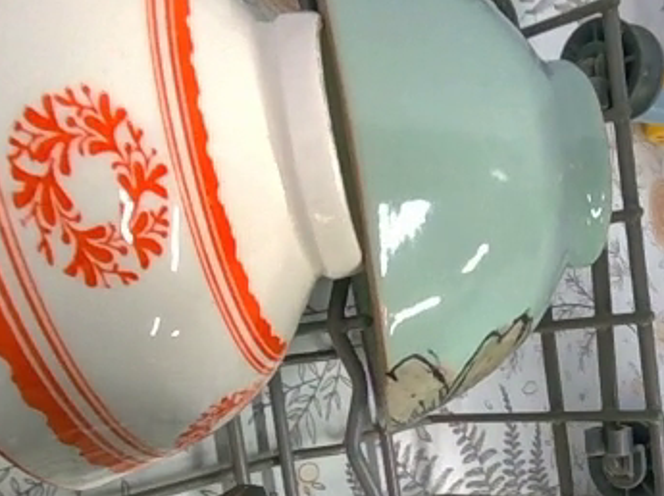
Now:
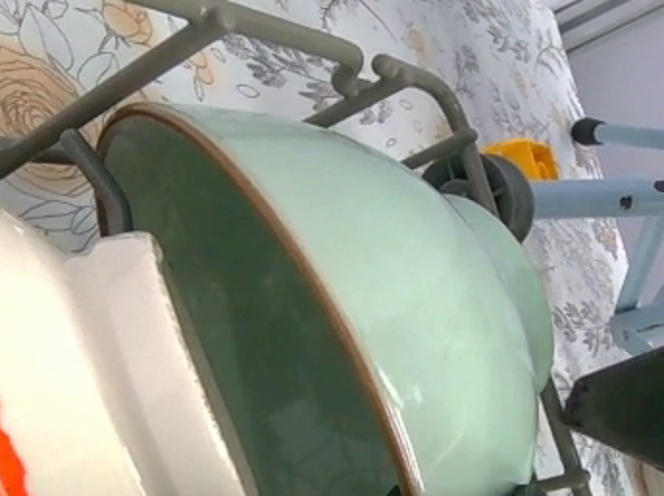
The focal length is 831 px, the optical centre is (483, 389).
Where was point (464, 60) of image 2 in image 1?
out of view
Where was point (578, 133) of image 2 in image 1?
out of view
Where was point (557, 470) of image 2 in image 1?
out of view
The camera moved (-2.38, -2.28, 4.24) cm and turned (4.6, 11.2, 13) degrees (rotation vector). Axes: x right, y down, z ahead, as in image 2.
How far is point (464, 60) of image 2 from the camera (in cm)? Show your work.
Same point in image 1: out of view, so can't triangulate
Estimated depth ≈ 46.7 cm
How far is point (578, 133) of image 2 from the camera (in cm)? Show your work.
Same point in image 1: out of view, so can't triangulate
Estimated depth ≈ 60.6 cm
